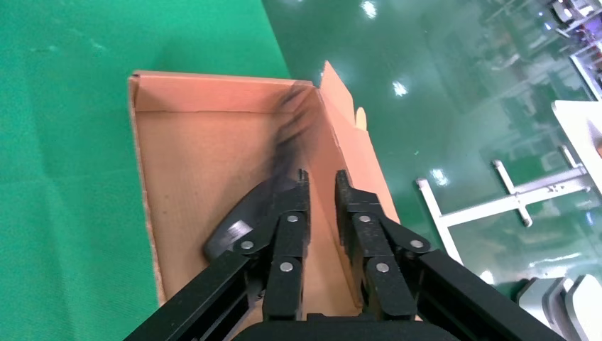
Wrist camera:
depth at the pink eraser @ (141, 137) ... Pink eraser not found
